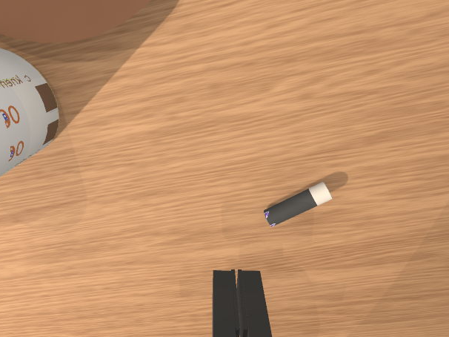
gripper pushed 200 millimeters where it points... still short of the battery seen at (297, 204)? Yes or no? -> no
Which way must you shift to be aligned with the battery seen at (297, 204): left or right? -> right
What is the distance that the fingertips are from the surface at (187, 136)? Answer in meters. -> 0.126
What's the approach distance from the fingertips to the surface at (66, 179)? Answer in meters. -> 0.128
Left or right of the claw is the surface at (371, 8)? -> right
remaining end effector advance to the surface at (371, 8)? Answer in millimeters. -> 119
